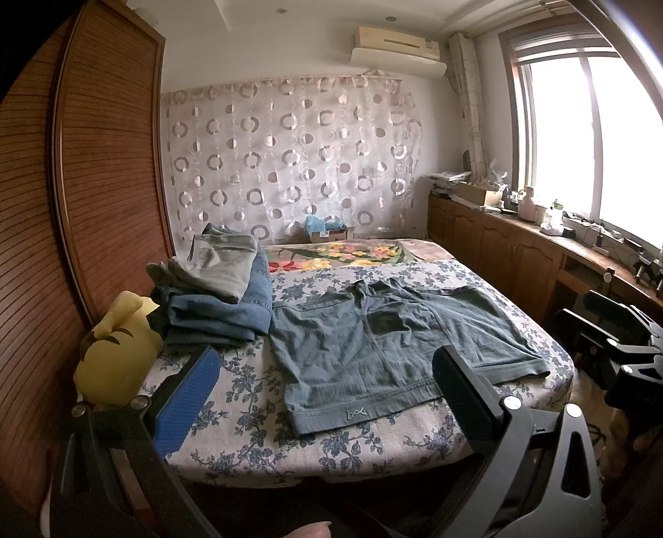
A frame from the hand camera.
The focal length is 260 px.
Q1. Distance of the yellow plush toy at (116, 355) relative to the surface at (246, 159) (feet)?
A1. 6.0 ft.

Q2. Is the separation between the yellow plush toy at (116, 355) and the camera under 1 ft?
A2. No.

Q3. How far away from the viewer does the bed at (257, 431) sit (feet)?
A3. 0.8 ft.

Q4. Camera-to-surface at (319, 68) range (feet)?
A4. 5.1 ft.

Q5. what is distance between the surface at (514, 214) and the bed at (257, 431)
Give it in feet.
A5. 6.7 ft.

